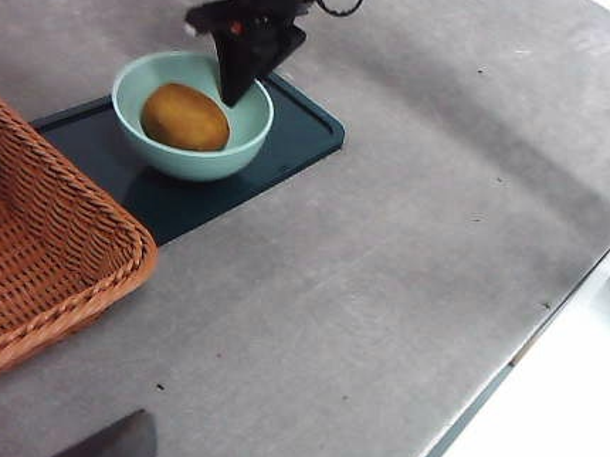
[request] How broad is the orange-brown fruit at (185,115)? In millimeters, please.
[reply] 70 mm
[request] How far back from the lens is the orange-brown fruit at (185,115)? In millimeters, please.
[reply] 518 mm from the camera.
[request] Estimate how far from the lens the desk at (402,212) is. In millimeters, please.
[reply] Looks like 595 mm.
